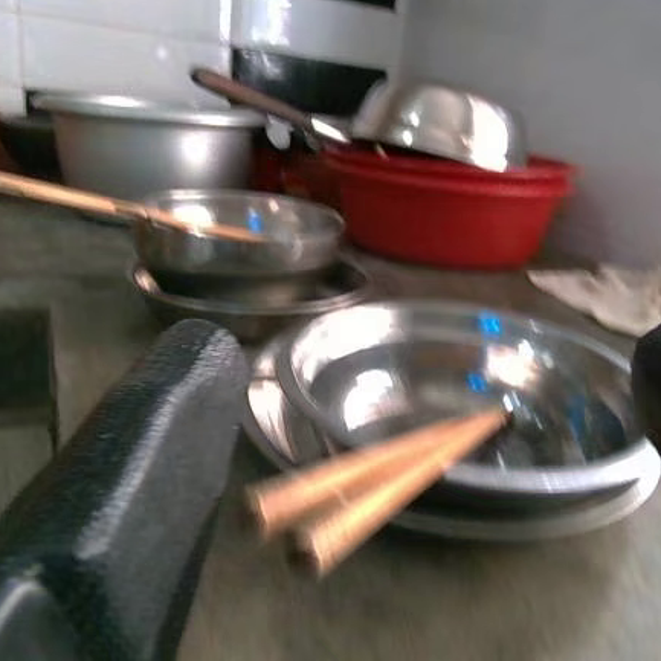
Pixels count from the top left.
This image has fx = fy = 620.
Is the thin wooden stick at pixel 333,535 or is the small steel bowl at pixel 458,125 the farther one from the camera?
small steel bowl
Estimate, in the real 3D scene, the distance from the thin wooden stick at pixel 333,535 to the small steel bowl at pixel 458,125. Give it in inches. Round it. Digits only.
22
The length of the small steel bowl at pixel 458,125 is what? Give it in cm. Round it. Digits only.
18
